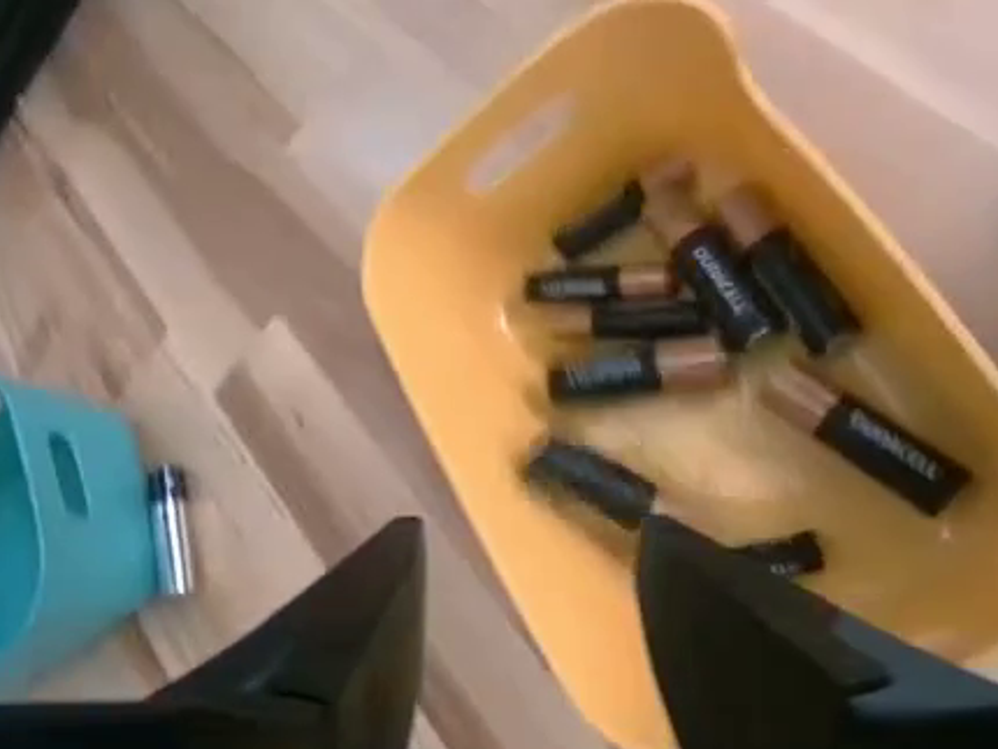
The arm's lateral step to align the jaws with the yellow bin at pixel x=973, y=578 is 9.6 centimeters to the right.
Seen from the hand camera, aiming at the yellow bin at pixel x=973, y=578 calls for a shift down.
From the viewpoint of this photo, the yellow bin at pixel x=973, y=578 is 15.7 centimeters away.
